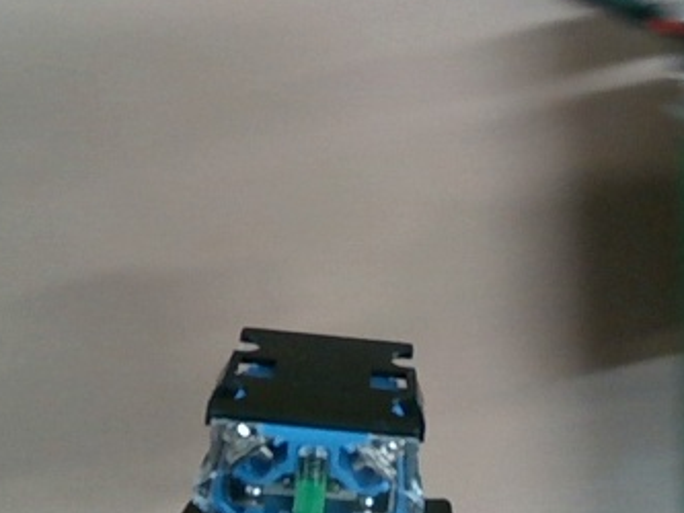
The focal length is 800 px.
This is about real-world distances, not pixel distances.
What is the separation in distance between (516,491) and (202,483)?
17.8cm

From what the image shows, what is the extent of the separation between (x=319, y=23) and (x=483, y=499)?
0.17 metres

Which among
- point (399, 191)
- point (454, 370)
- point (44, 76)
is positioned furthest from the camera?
point (454, 370)

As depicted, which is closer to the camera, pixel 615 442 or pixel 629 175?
pixel 629 175

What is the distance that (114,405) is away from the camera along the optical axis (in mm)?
252

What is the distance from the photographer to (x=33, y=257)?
0.756 ft

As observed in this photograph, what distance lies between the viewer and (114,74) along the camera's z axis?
8.35 inches

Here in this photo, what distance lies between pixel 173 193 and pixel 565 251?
120 mm

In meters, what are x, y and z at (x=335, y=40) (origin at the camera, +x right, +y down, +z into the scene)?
(-0.002, -0.059, 0.214)

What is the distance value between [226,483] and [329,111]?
12.0cm

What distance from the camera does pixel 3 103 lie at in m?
0.21

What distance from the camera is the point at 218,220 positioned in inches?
9.11

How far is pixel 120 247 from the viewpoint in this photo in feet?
0.76

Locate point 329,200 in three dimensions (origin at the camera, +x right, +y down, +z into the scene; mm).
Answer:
(-3, -17, 232)

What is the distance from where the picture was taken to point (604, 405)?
0.890 ft

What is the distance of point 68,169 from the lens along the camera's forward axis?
221 mm

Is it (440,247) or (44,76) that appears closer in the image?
(44,76)

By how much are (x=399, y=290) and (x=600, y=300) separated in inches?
2.62

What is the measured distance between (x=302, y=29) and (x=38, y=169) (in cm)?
8.2

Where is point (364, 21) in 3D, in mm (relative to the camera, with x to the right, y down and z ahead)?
(6, -63, 213)

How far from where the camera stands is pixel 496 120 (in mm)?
227

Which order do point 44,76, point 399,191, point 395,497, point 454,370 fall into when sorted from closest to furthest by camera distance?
point 395,497 < point 44,76 < point 399,191 < point 454,370

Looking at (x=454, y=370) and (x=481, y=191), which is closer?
(x=481, y=191)
